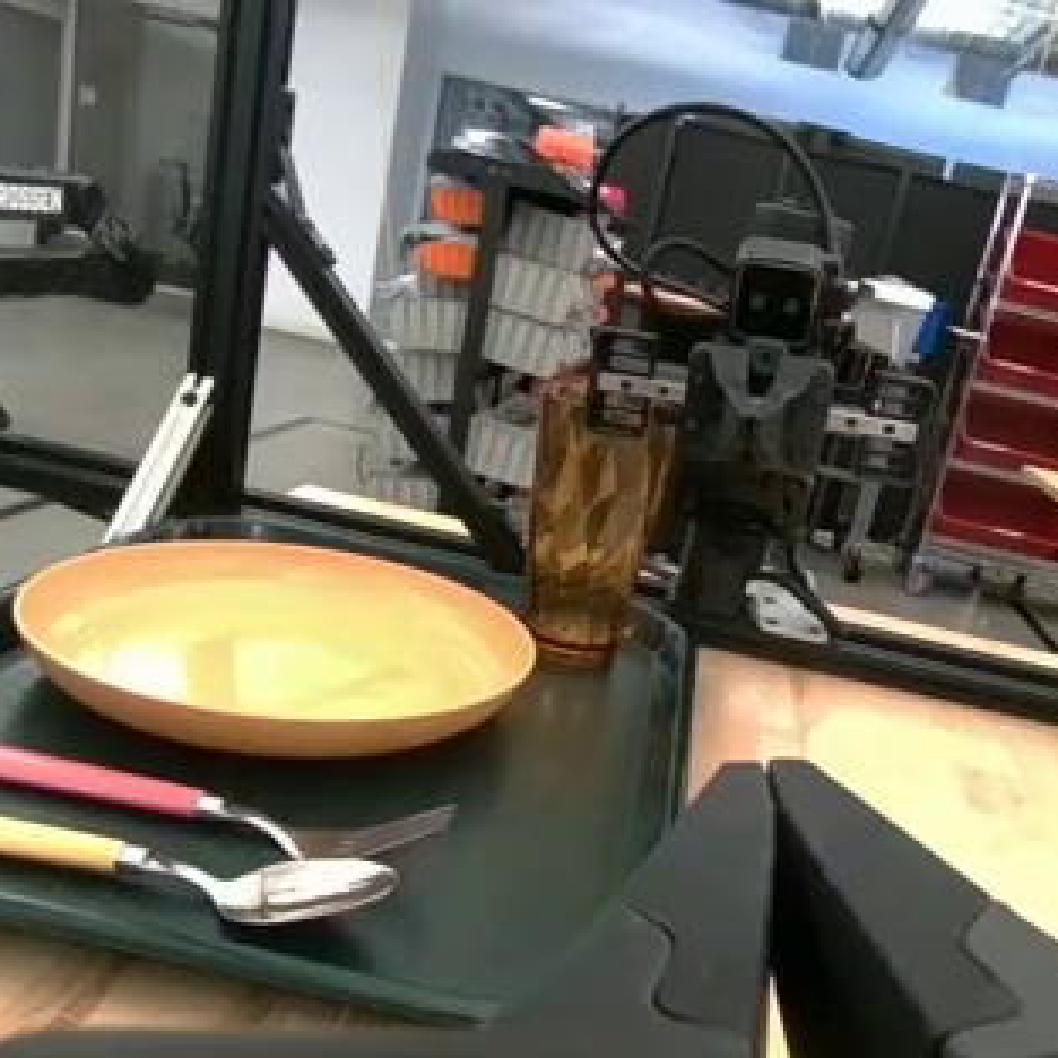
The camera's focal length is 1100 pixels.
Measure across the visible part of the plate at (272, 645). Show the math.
Physical size ≈ 23.0 cm
Opposite edges: (16, 624), (526, 675)
Size in pixels = √((526 - 16)² + (675 - 624)²) = 513 px
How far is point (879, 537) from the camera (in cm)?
396.3
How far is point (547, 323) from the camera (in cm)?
255.2
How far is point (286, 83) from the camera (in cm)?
67.3
